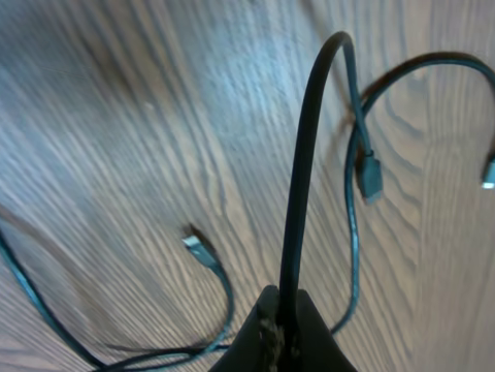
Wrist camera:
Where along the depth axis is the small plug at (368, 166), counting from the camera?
0.207 m.
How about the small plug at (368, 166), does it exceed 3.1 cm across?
No.
